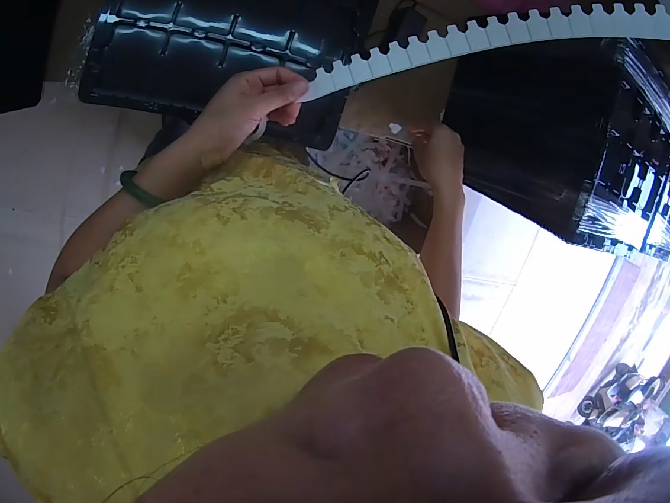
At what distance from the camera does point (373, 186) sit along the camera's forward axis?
4.148 feet

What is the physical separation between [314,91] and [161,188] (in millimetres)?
181

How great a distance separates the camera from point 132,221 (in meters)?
0.244

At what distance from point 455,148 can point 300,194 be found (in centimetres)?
26.8

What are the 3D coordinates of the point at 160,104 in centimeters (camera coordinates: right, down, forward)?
(-21.9, -19.0, 39.9)

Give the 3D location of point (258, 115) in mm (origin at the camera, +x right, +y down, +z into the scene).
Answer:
(-74, -133, 336)

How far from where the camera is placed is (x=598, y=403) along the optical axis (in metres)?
3.418

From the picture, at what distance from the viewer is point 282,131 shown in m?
0.482

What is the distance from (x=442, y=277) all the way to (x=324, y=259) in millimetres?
270

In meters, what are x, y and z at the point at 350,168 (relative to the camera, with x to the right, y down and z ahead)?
(0.054, -0.285, 1.232)

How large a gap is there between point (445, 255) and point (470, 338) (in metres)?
0.199

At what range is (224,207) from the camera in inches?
10.77

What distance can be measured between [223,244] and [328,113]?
31.6cm

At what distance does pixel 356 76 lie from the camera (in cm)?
33.0

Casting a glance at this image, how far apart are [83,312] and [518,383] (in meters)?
0.327

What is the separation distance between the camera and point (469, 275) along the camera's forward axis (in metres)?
1.990

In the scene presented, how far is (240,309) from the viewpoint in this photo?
9.18 inches

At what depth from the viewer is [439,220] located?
19.16 inches
